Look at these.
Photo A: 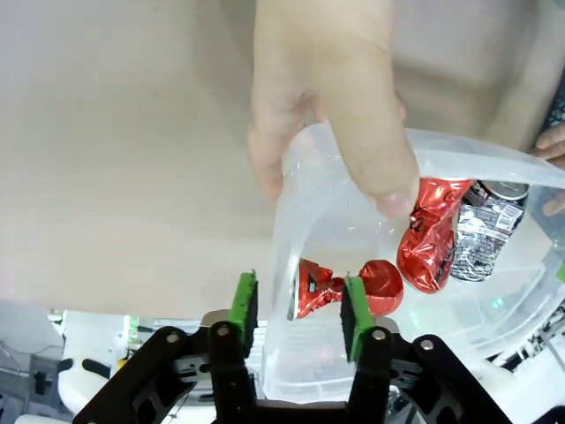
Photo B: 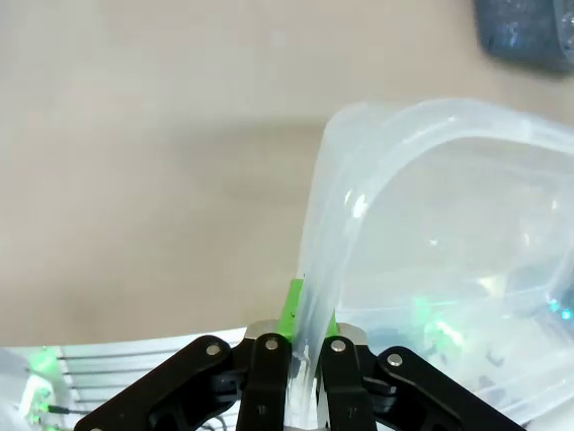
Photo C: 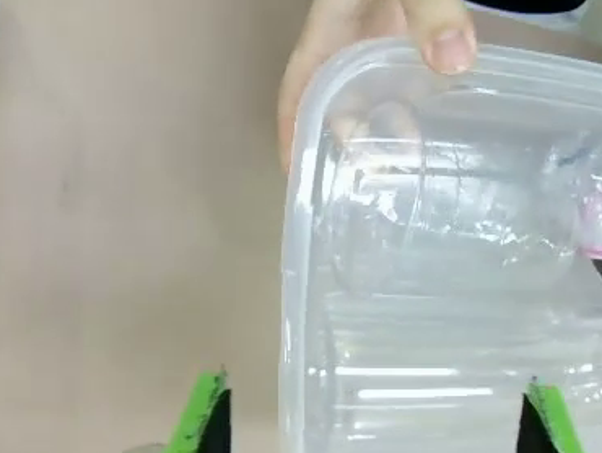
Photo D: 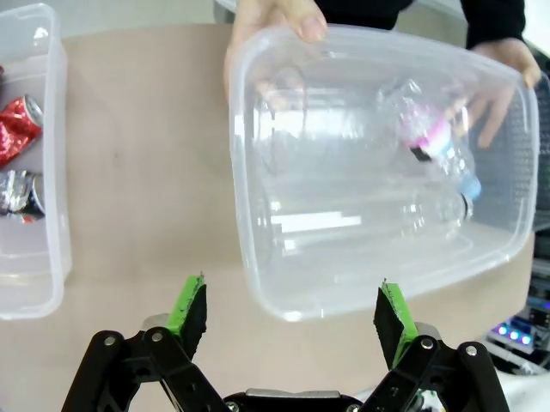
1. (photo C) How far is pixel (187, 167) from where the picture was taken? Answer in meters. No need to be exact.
0.41 m.
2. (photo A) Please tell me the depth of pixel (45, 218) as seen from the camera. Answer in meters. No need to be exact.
0.28 m.
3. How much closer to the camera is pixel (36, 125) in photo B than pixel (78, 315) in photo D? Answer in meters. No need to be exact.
0.07 m.
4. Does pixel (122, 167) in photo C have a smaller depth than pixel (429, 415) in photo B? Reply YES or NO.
NO.
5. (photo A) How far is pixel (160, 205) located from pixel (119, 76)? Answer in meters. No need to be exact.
0.14 m.
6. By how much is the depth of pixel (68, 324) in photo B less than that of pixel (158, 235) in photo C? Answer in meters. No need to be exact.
0.11 m.
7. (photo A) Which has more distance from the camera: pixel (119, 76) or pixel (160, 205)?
Pixel (160, 205).
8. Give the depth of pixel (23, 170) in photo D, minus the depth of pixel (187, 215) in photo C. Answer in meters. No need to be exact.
-0.12 m.
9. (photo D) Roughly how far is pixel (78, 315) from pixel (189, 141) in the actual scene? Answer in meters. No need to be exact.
0.26 m.
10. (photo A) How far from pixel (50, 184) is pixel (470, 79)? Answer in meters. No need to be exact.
0.46 m.
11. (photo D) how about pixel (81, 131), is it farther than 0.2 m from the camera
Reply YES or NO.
YES.
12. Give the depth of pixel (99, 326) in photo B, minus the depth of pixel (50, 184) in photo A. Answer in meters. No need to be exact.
0.04 m.
